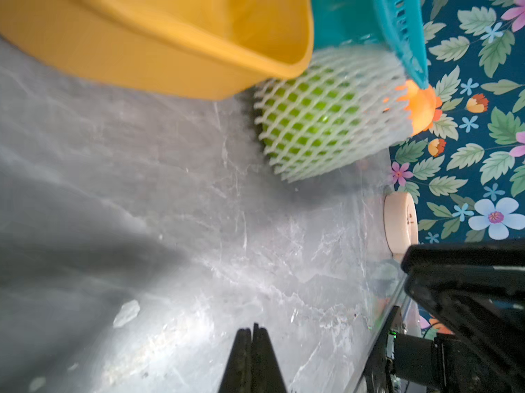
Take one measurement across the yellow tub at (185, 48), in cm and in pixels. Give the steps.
Real size ≈ 13.1 cm
Opposite edges: (22, 49), (312, 49)
Size in pixels = 312 − 22 = 290 px
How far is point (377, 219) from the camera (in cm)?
45.4
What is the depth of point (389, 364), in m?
0.356
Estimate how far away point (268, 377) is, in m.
0.066
